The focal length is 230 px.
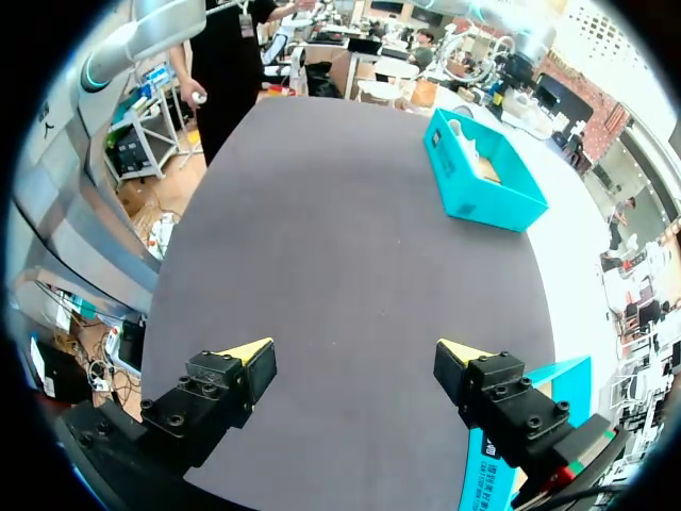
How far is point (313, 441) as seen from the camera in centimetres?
26.8

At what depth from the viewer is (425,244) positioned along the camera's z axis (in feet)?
1.545

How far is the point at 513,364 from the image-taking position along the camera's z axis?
65 millimetres

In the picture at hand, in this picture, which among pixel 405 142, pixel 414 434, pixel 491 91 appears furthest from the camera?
pixel 491 91

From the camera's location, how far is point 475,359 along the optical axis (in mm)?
78

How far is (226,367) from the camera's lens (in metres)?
0.066

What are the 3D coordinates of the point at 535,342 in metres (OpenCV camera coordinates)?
(0.455, 0.204, 0.405)

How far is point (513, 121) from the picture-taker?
1.515 feet

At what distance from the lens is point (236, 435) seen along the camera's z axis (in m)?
0.244

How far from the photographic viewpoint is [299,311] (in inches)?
14.37

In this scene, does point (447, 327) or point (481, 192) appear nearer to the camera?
point (447, 327)

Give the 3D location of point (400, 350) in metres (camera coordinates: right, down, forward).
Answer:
(0.077, 0.154, 0.361)

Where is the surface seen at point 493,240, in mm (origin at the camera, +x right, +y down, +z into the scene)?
(369, -58, 522)

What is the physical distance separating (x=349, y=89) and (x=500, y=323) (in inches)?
101.45

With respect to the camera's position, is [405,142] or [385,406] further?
[405,142]

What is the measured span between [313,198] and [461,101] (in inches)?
178.03

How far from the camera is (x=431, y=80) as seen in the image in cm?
338.3

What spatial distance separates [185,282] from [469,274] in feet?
1.961

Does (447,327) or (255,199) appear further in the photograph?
(255,199)

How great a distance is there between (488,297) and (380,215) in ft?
1.018

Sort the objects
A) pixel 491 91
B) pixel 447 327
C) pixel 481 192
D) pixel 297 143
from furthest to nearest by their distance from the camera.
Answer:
pixel 491 91 → pixel 297 143 → pixel 481 192 → pixel 447 327

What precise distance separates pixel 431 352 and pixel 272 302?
0.968 feet

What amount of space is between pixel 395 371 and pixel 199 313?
1.186ft
